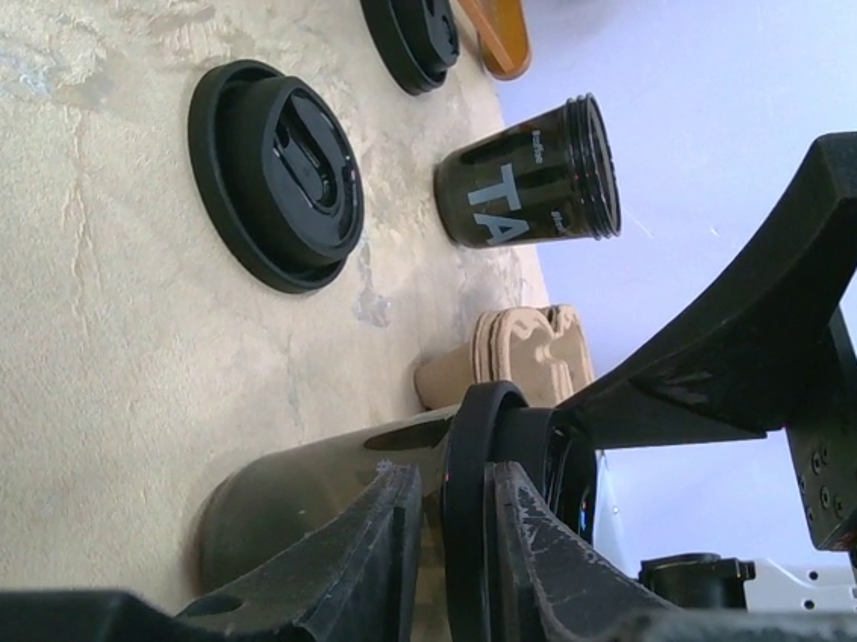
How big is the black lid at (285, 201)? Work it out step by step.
Actual size ≈ 8.7 cm
Opposite edges: (239, 60), (315, 289)
Apparent size = sqrt((315 - 239)^2 + (289 - 60)^2) = 241 px
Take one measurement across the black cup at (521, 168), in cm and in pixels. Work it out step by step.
Actual size ≈ 7.0 cm
Opposite edges: (513, 126), (535, 240)
Apparent size = sqrt((535 - 513)^2 + (240 - 126)^2) = 116 px
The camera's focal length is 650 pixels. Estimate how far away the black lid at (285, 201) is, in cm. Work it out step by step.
Distance from the camera = focal length * actual size / apparent size = 650 * 8.7 / 241 = 23.5 cm
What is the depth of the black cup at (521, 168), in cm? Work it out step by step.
Distance from the camera = focal length * actual size / apparent size = 650 * 7.0 / 116 = 39.2 cm
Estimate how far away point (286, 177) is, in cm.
23.4
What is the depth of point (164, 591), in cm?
18.2
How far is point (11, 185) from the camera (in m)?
0.158
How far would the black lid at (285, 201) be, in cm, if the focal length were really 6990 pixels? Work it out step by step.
Distance from the camera = focal length * actual size / apparent size = 6990 * 8.7 / 241 = 252.3 cm
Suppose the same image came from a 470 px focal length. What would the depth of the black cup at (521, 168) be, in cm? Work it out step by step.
Distance from the camera = focal length * actual size / apparent size = 470 * 7.0 / 116 = 28.4 cm
